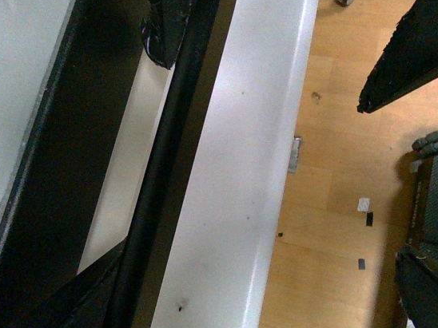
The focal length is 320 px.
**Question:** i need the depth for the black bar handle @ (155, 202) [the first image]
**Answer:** 7.8 centimetres

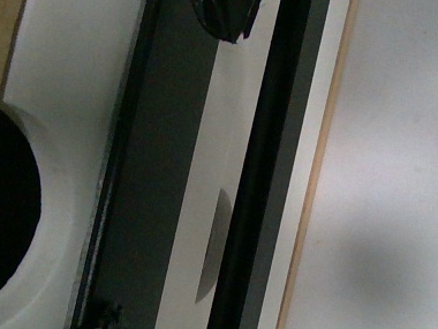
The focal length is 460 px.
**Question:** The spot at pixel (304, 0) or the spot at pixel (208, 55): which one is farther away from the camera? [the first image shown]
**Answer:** The spot at pixel (304, 0)

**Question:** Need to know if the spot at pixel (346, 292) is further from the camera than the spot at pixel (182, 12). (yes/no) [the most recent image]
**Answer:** Yes

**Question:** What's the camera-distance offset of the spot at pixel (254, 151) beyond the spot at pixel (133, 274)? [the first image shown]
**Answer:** 16.1 centimetres

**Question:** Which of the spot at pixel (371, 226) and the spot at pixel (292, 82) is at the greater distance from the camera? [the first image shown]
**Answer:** The spot at pixel (371, 226)

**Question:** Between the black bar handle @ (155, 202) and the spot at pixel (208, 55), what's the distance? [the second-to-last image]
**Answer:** 3.9 centimetres

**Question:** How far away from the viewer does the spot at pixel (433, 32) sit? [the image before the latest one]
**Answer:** 8.7 centimetres

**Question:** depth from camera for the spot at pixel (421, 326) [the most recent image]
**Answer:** 21.7 centimetres

